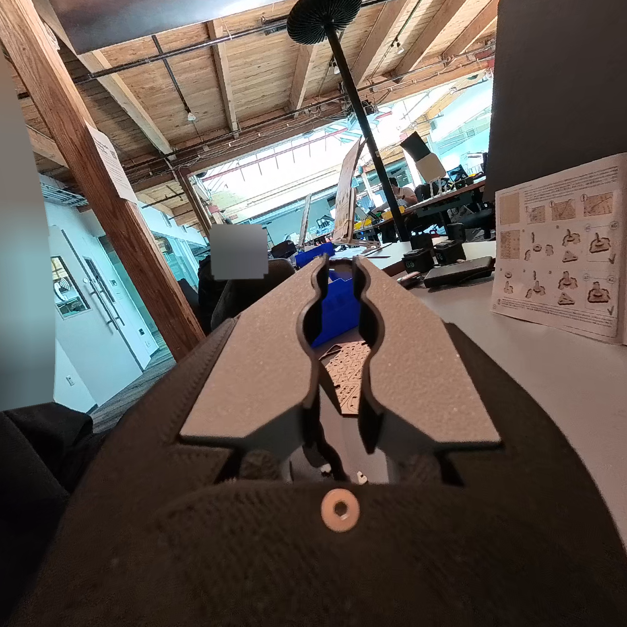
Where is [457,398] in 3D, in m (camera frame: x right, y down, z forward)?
(0.032, 0.019, 0.071)

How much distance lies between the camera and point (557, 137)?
321 mm

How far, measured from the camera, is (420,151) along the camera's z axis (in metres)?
2.65

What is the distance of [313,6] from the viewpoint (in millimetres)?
1424

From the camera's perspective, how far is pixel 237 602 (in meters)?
0.05

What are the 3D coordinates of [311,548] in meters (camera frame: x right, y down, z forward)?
(0.000, 0.033, 0.049)

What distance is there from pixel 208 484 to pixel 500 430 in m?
0.06

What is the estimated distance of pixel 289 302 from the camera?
10.3cm

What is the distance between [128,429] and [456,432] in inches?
2.60

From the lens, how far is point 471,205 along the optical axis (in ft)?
10.78

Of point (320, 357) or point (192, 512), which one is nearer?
point (192, 512)

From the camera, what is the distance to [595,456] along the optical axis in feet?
0.66

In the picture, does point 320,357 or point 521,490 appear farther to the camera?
point 320,357

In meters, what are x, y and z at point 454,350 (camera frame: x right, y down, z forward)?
(0.037, 0.009, 0.082)

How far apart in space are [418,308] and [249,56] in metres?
5.40

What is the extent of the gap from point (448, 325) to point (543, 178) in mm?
363

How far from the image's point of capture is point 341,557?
4.8cm

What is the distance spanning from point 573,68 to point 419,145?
2695 millimetres

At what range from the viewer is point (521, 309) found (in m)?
0.39

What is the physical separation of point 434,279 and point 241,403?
61.9 centimetres
